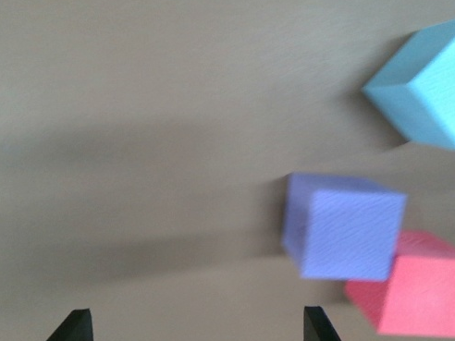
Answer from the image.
What's the hand-relative offset to the purple block seen at 346,225?
Answer:
Travel 9.2cm right, 2.4cm up and 7.1cm forward.
Does the red block seen at 423,284 appear on the left or right relative to the tool tip?
Answer:
Right, that's it.
What is the forward (approach-axis) distance from the jaw tips to the red block seen at 423,284?
Answer:
About 7.7cm, forward only.
